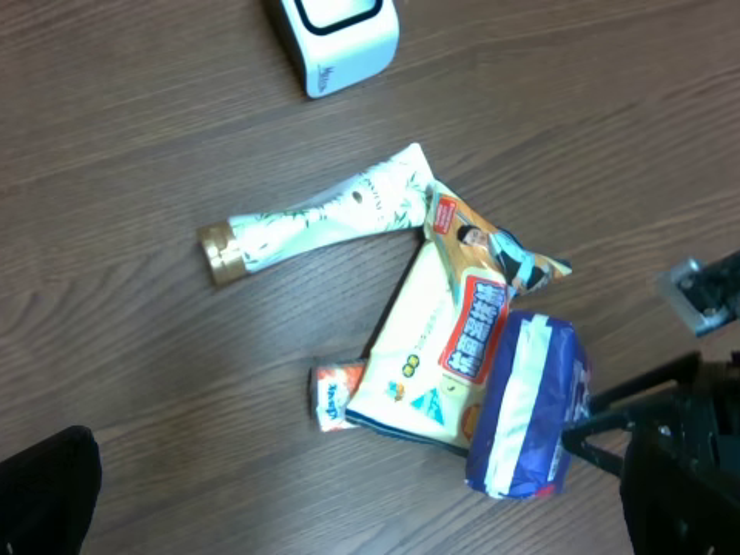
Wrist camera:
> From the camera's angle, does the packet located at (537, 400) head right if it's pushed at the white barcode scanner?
no
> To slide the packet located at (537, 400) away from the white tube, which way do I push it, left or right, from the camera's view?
right
